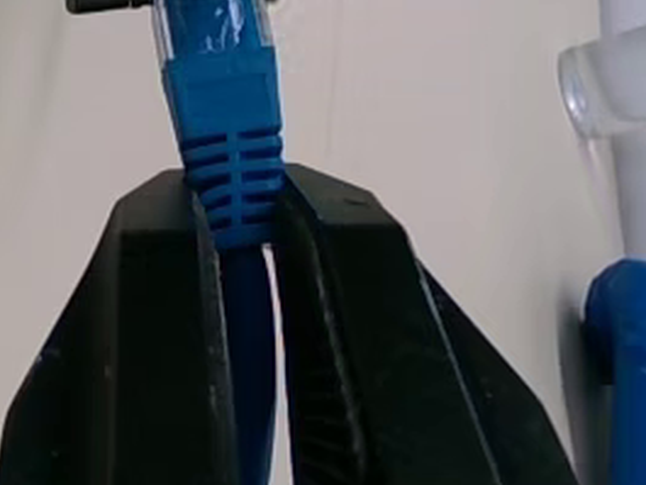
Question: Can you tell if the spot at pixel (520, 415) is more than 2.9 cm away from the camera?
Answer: Yes.

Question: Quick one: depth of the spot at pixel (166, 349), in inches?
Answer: Roughly 2.6 in.

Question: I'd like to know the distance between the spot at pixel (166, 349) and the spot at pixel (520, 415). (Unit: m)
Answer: Roughly 0.025 m.

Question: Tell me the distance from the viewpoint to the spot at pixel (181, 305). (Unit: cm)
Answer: Roughly 7.1 cm.

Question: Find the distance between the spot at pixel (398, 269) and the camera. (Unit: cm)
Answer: Roughly 7.9 cm.

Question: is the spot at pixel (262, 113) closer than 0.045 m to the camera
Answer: No.

